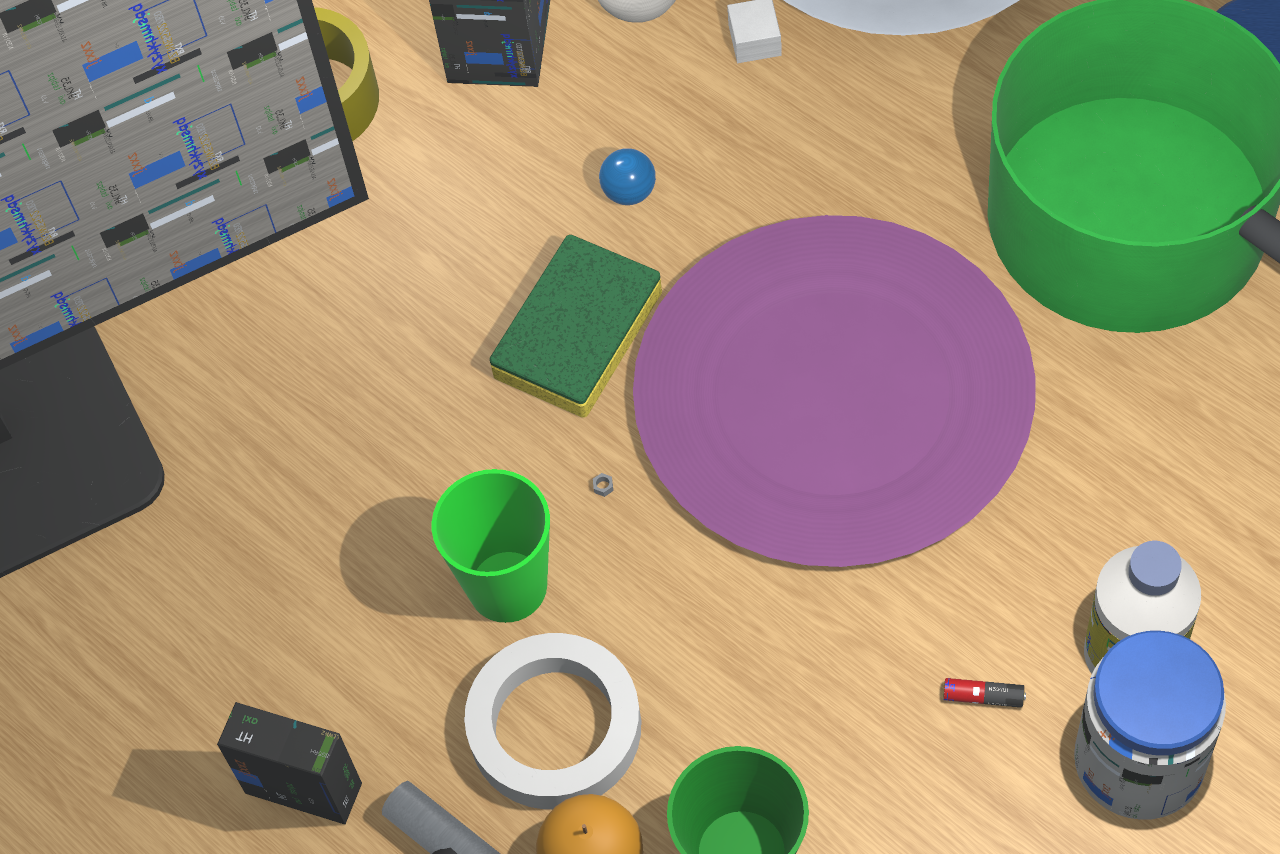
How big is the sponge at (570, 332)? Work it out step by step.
Actual span ~ 11.7 cm
Edge pixels: (533, 395), (618, 254)
Span in the image = sqrt((618 - 533)**2 + (395 - 254)**2) = 165 px
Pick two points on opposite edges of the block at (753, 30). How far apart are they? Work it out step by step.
Actual span ~ 3.5 cm
Edge pixels: (731, 34), (778, 26)
Span in the image = sqrt((778 - 731)**2 + (34 - 26)**2) = 48 px
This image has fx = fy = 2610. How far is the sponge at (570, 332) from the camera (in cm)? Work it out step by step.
Distance = focal length * actual span / span in the image = 2610 * 11.7 / 165 = 185.1 cm
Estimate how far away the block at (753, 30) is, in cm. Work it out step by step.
Distance = focal length * actual span / span in the image = 2610 * 3.5 / 48 = 190.3 cm
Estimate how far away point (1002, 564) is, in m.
1.70
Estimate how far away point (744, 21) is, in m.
1.89
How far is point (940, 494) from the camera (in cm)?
171.3
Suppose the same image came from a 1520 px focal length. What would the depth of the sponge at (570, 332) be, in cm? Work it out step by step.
Distance = focal length * actual span / span in the image = 1520 * 11.7 / 165 = 107.8 cm
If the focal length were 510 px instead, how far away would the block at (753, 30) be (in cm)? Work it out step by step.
Distance = focal length * actual span / span in the image = 510 * 3.5 / 48 = 37.2 cm
